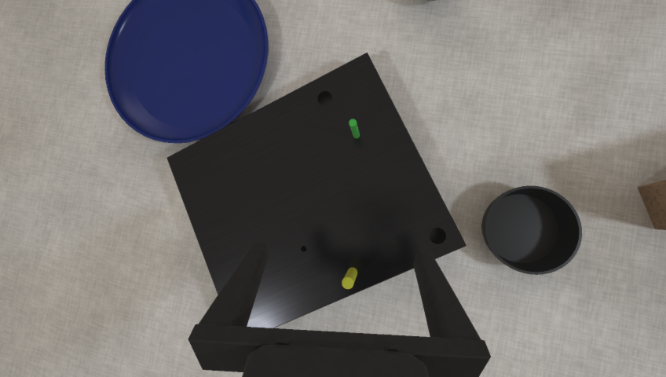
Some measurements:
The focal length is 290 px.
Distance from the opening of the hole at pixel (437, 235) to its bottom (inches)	0.7
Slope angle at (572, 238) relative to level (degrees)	83
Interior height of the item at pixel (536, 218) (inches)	0.6
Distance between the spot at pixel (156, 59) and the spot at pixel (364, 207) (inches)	8.9
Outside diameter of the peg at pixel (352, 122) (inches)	0.2
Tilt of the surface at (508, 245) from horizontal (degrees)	0
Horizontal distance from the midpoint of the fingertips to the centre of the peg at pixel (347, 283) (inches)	0.8
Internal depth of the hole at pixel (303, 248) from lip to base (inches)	0.3
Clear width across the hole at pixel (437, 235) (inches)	0.4
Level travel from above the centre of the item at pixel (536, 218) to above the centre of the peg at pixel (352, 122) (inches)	5.0
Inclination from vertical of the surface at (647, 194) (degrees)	0
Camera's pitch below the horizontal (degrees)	80
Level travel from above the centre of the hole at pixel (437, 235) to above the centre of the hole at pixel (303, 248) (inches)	3.5
